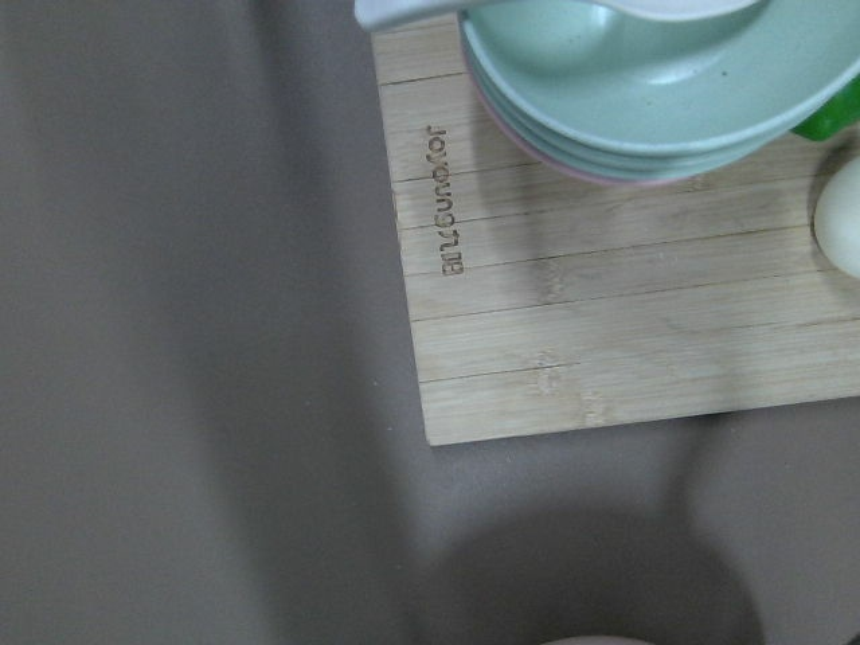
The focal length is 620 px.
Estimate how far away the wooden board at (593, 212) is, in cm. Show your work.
Actual span ≈ 19.9 cm
Edges: (399, 236), (821, 186)
Apparent span = √((821 − 399)² + (236 − 186)²) = 425 px
Distance = focal length × actual span ÷ apparent span = 620 × 19.9 ÷ 425 = 29.0 cm
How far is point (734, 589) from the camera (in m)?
0.332
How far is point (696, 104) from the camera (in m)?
0.219
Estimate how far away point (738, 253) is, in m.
0.295
